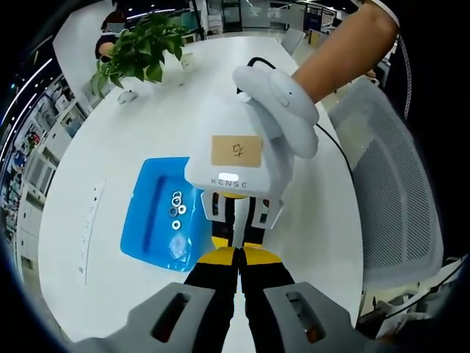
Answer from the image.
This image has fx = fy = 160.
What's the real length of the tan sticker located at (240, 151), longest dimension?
0.025 m

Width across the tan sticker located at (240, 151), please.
0.015 m

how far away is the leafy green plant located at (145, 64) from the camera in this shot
0.350 m

